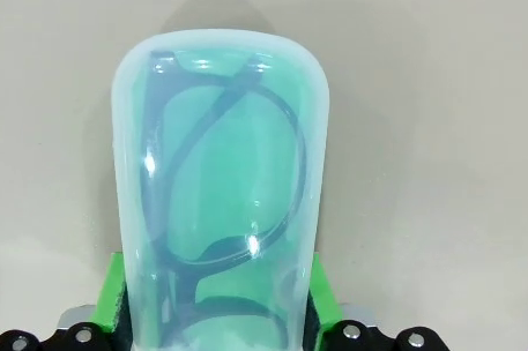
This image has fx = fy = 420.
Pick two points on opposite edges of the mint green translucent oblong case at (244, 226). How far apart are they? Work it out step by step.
Real size: about 5.5 cm
Edge pixels: (121, 226), (315, 226)
Apparent size = 315 - 121 = 194 px
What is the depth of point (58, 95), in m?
0.133
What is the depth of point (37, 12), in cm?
12.4
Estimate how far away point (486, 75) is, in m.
0.137
